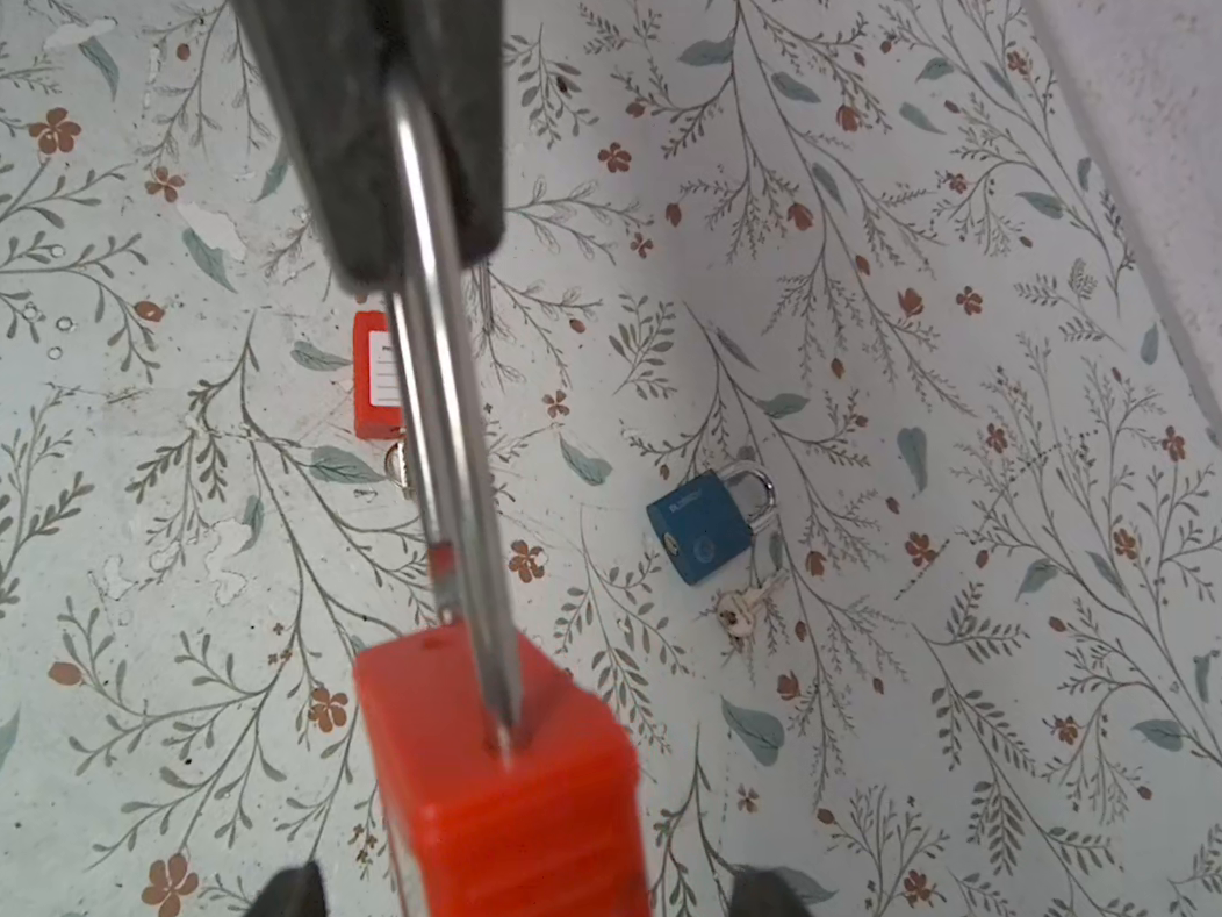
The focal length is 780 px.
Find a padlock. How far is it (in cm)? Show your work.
Pixel: (703, 527)
Edges: (693, 478), (742, 552)
Size in the image = √((742 - 693)² + (552 - 478)²) = 89 px
Real size ≈ 3.8 cm
Distance from the camera = focal length × real size / size in the image = 780 × 3.8 / 89 = 33.3 cm
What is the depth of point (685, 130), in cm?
40.9
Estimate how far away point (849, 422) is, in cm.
39.3
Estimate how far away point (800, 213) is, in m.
0.42
